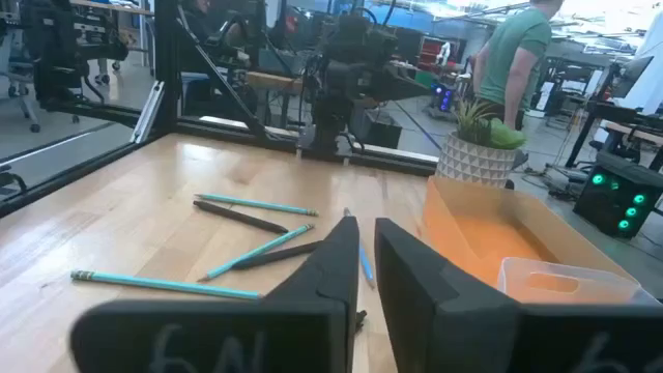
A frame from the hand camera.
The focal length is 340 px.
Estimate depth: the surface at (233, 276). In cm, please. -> about 35.8 cm
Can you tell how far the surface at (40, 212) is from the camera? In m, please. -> about 0.402 m
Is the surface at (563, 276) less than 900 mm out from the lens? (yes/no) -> yes
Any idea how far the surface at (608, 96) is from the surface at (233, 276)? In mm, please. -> about 3539 mm
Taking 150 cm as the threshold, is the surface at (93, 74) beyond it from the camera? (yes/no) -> no
